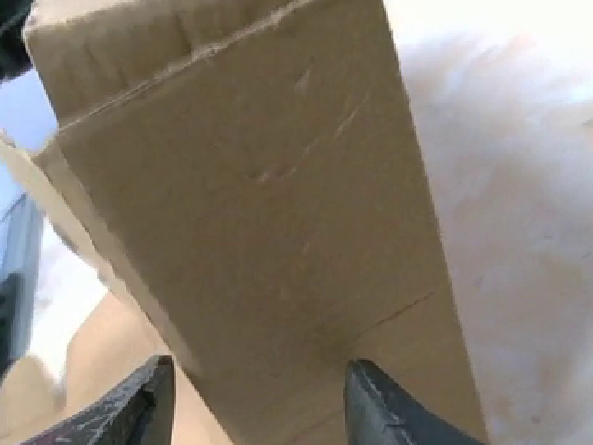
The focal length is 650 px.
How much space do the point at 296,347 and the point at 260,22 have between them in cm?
7.0

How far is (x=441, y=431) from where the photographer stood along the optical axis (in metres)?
0.10

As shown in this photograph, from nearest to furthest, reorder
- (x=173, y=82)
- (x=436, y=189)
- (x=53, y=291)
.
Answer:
(x=173, y=82), (x=436, y=189), (x=53, y=291)

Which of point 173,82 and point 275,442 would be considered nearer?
point 173,82

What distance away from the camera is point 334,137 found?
125mm

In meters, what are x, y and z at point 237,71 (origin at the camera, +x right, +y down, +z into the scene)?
(-0.010, -0.026, 0.113)

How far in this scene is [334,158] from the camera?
0.415 feet

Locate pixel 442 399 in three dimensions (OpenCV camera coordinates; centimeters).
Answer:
(3.9, 4.8, 17.1)

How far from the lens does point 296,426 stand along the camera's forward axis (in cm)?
15.6

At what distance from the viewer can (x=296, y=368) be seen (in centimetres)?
14.7

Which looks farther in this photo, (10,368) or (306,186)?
(10,368)

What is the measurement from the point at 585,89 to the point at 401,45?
145mm

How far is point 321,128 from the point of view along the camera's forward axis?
12.3cm

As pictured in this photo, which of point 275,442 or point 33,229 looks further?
point 33,229

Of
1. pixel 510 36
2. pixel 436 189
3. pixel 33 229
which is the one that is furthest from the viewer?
pixel 33 229

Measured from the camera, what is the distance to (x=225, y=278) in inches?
5.09

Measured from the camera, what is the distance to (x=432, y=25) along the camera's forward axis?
1.300 feet

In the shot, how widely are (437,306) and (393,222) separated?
29 millimetres

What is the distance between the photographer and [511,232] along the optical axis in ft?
0.89

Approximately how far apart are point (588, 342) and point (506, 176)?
9.2 centimetres

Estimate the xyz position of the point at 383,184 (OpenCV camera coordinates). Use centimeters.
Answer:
(1.8, -0.7, 13.3)

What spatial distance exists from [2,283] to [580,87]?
627 millimetres

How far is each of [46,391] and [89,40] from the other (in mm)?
448
